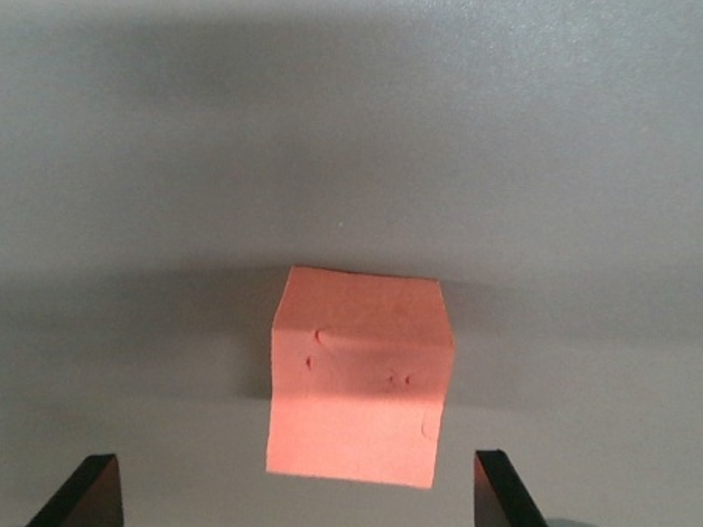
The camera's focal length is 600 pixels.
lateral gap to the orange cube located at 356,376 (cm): right by 1.8
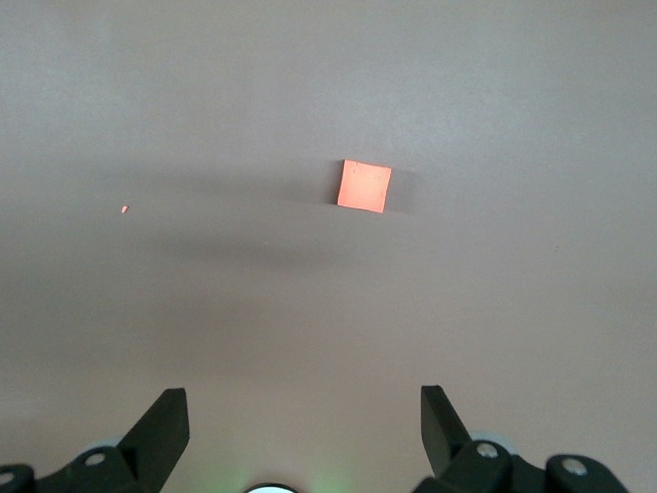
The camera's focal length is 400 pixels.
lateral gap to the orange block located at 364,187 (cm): right by 5.9
